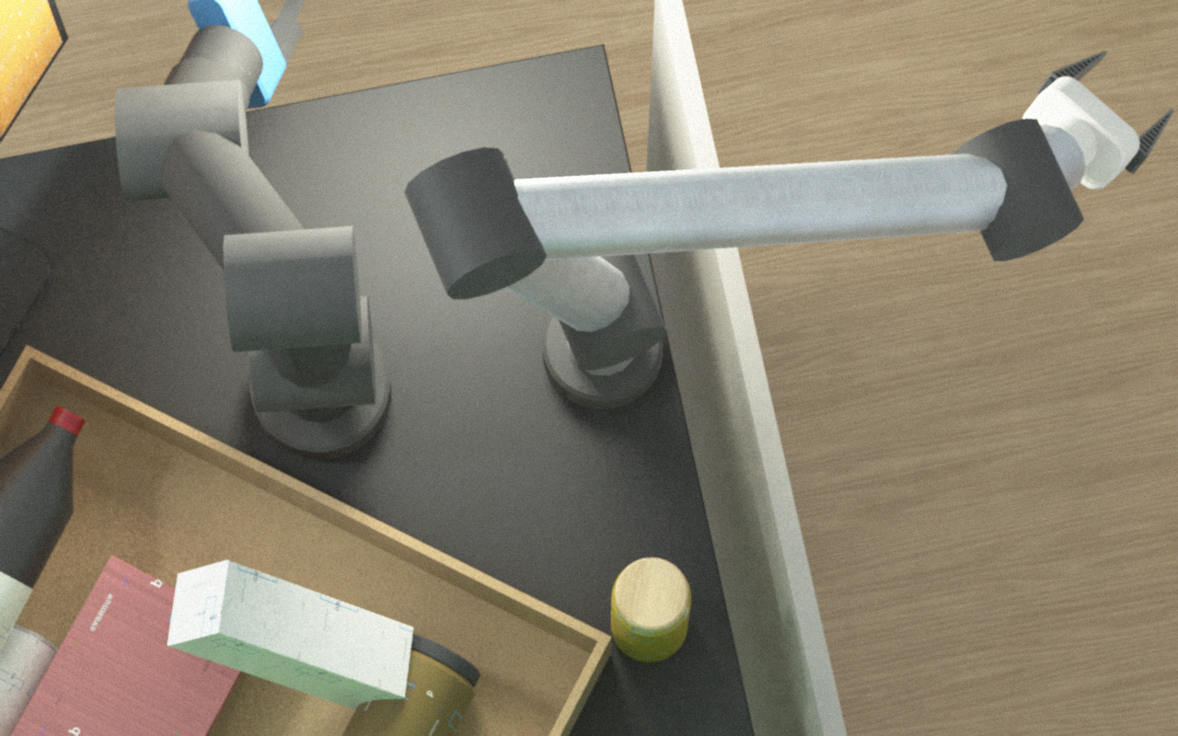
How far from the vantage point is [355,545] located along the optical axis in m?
3.47

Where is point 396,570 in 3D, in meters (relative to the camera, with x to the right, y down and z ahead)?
(-0.177, 0.187, 3.460)

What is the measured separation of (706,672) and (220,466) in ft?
1.60

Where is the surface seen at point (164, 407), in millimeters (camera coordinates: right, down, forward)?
(-396, 36, 3506)

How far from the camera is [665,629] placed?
10.908 ft

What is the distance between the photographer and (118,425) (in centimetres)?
349.8

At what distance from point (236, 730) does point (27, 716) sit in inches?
7.72

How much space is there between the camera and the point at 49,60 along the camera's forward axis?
136.94 inches

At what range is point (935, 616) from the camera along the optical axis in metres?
4.39

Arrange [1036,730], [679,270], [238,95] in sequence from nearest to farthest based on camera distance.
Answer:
[238,95] < [679,270] < [1036,730]

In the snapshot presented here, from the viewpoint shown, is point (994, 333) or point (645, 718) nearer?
point (645, 718)

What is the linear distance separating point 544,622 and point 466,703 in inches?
4.20

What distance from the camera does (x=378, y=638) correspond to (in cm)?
332.6

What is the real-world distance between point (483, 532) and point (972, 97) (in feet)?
4.35

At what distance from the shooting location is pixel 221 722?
11.223ft

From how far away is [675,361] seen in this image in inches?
162.46

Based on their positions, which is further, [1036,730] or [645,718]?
[1036,730]
